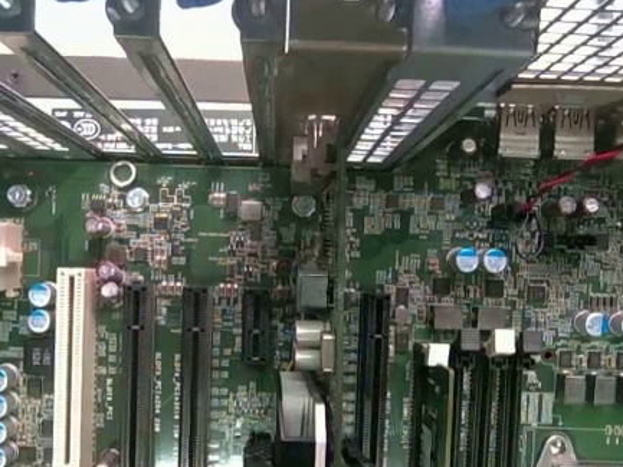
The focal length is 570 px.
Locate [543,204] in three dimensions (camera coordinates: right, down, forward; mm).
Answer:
(80, -10, 203)

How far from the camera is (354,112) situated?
0.430ft

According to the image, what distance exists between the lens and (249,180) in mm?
201

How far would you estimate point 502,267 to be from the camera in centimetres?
19.5

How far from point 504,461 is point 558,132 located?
0.113m

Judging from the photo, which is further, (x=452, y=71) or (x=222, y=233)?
(x=222, y=233)

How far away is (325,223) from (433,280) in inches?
1.69

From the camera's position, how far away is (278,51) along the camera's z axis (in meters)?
0.098

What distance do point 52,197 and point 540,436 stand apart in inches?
7.57

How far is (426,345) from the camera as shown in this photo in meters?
0.184

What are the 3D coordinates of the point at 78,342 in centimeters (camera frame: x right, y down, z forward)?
(-7.8, 3.6, 18.2)

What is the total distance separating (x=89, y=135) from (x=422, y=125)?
95 mm

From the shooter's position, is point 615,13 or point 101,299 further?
point 101,299

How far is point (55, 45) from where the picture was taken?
10.0 cm

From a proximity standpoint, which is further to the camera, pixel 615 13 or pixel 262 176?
pixel 262 176

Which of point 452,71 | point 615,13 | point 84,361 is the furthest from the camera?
point 84,361

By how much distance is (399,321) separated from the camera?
0.199 m

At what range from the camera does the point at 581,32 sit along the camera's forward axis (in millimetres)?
137

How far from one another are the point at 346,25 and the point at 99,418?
15.9 cm

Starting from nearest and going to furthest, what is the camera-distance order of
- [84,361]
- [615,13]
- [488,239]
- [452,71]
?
[452,71], [615,13], [84,361], [488,239]

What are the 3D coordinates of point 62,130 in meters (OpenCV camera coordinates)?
(-0.070, -0.029, 0.158)

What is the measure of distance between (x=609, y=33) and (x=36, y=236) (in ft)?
0.591

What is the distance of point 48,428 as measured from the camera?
0.619 feet
